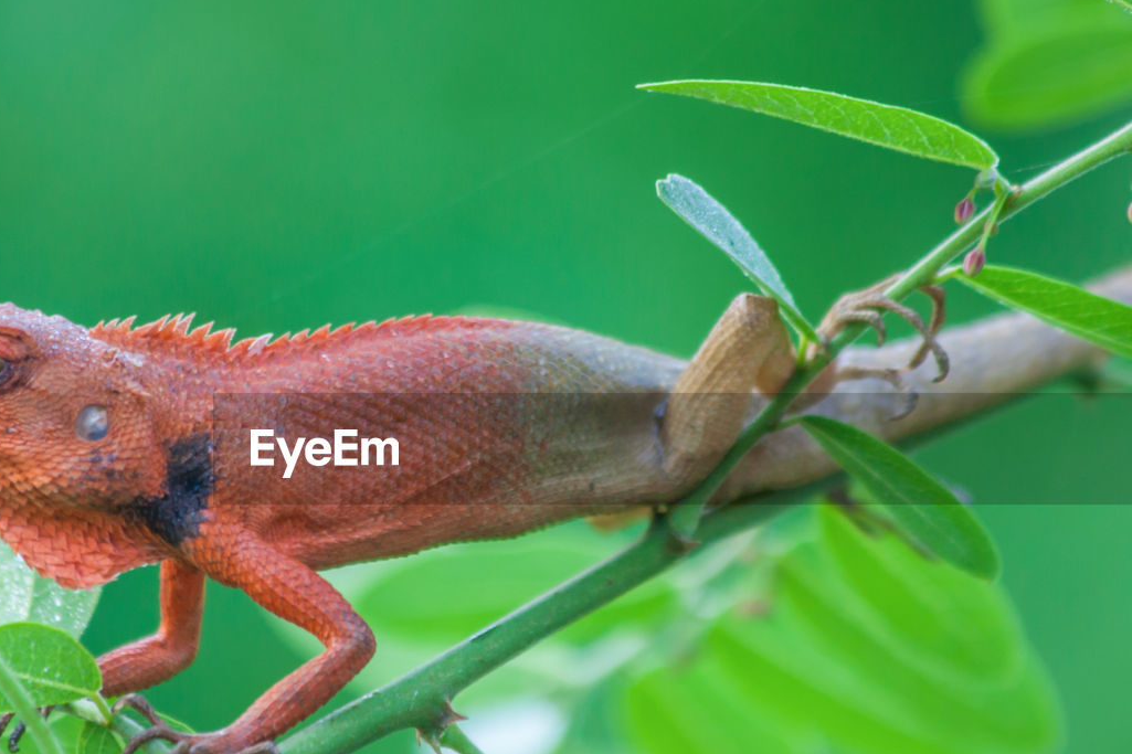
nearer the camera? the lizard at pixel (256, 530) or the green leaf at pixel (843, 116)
The green leaf.
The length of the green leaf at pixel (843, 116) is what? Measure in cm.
3.9 centimetres.
